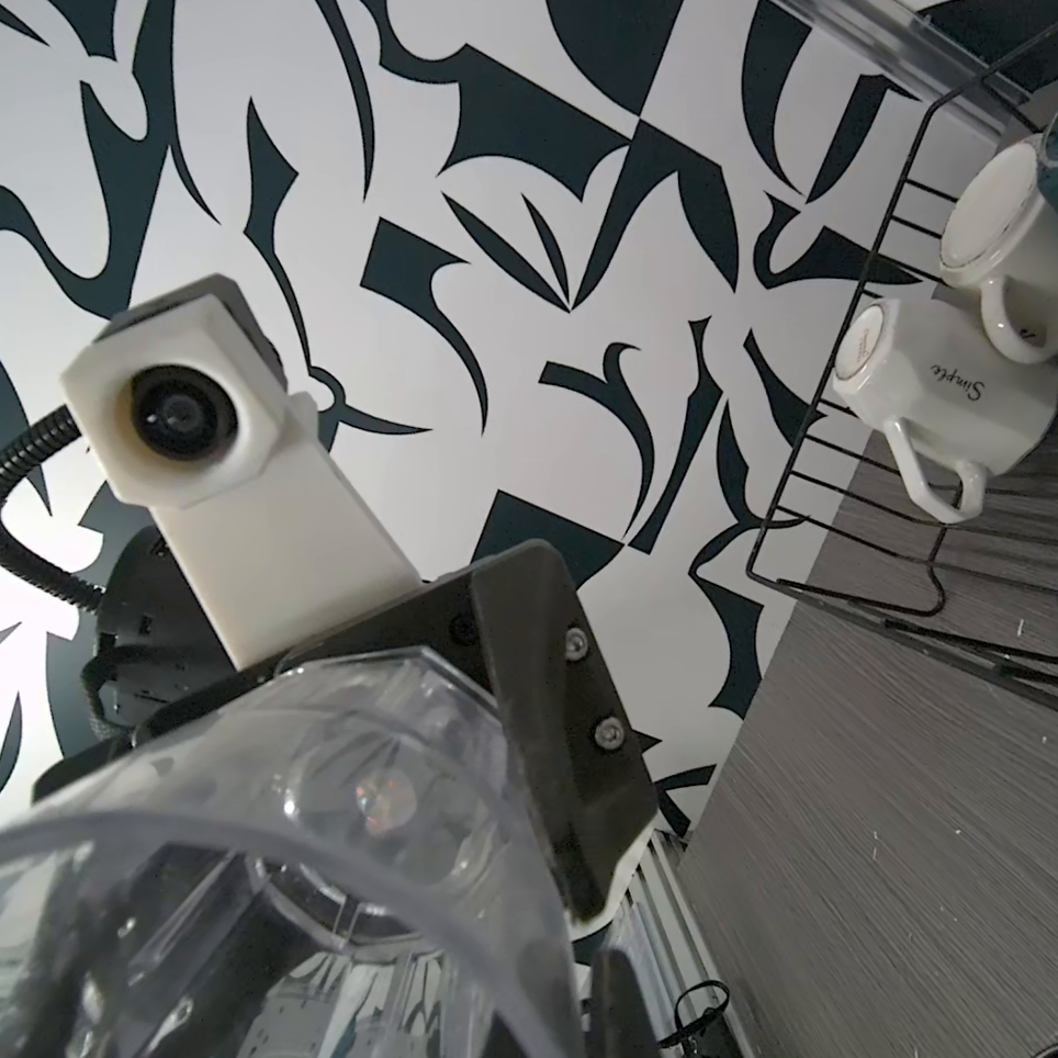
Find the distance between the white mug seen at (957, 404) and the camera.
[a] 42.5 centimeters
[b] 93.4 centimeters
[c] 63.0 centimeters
[a] 42.5 centimeters
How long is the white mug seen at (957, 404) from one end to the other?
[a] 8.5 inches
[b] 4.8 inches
[b] 4.8 inches
